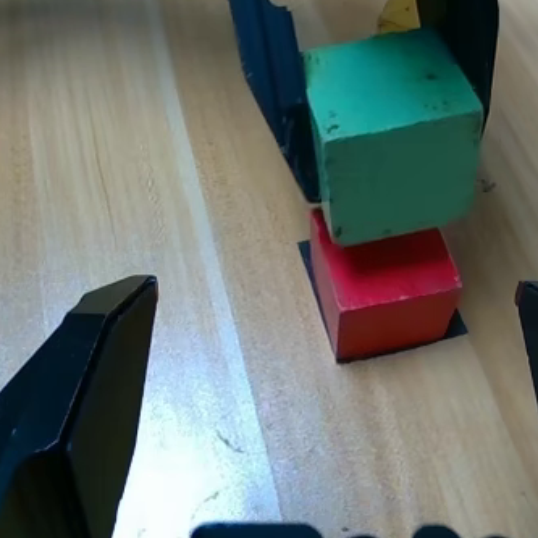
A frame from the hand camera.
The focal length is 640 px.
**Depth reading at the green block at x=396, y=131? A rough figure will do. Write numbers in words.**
One hundred fifty-four millimetres

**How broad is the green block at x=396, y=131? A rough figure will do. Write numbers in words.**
Forty-two millimetres

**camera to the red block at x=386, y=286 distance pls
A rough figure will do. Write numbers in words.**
One hundred ninety-five millimetres

